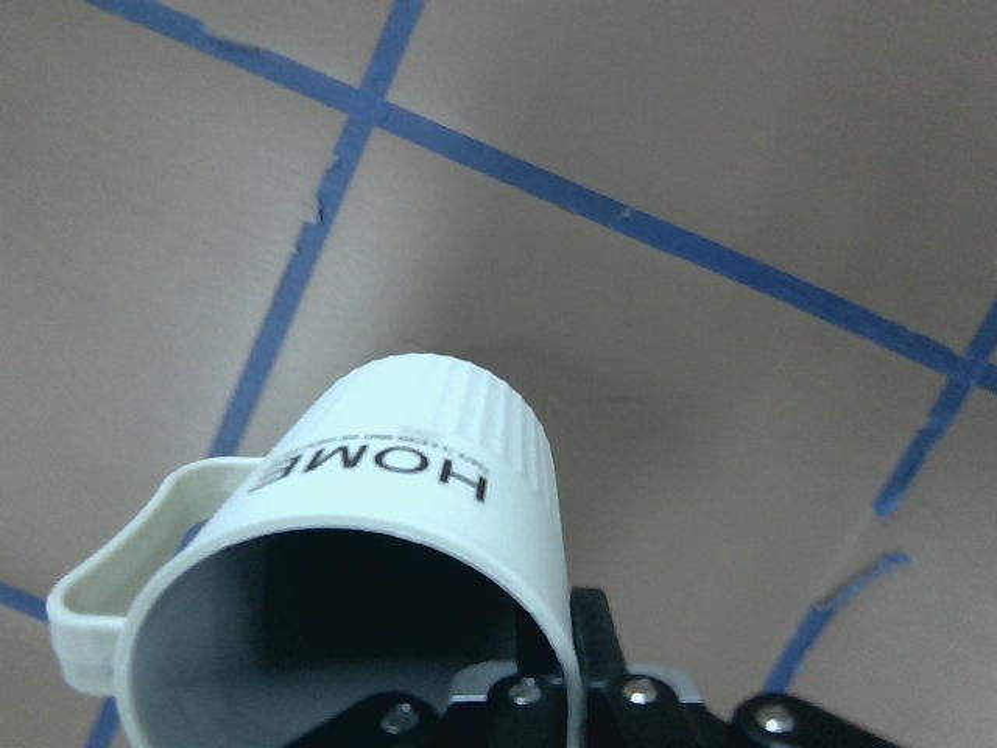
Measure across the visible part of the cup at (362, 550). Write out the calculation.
Actual size ≈ 10.5 cm
Edges: (95, 553), (562, 548)
Size in the image = √((562 - 95)² + (553 - 548)²) = 467 px
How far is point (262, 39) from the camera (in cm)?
25.6
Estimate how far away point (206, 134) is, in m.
0.26
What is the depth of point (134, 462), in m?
0.28
